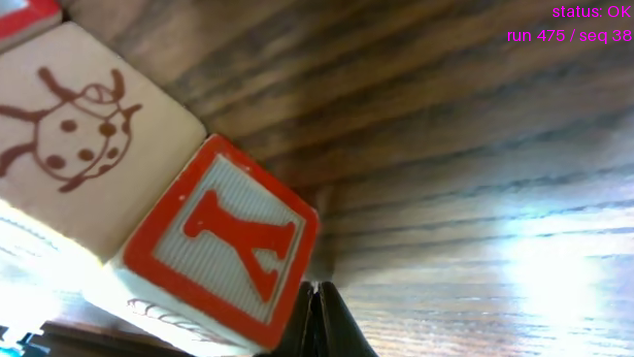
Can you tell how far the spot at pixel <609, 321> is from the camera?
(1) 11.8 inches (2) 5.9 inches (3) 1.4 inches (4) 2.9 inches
4
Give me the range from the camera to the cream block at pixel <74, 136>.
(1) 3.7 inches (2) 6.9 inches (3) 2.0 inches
3
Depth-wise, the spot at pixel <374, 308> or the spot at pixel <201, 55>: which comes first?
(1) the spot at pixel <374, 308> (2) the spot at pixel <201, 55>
2
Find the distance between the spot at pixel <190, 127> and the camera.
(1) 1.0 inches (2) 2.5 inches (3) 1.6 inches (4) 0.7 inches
2
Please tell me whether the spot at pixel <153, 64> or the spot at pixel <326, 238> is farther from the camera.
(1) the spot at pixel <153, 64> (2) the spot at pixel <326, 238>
2
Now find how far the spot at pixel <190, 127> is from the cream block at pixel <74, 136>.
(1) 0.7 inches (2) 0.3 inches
1
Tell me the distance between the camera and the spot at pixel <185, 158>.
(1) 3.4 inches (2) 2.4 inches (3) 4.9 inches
2
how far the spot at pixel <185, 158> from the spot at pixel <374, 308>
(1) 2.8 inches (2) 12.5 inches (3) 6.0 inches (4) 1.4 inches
1
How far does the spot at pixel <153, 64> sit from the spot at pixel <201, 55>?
0.4 inches
